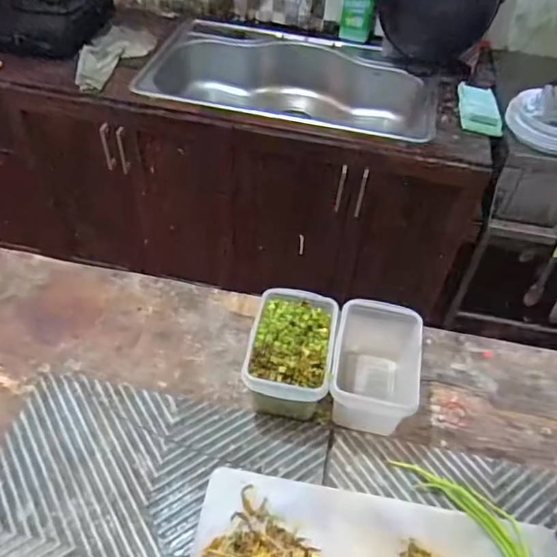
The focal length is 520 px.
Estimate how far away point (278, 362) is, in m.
0.644
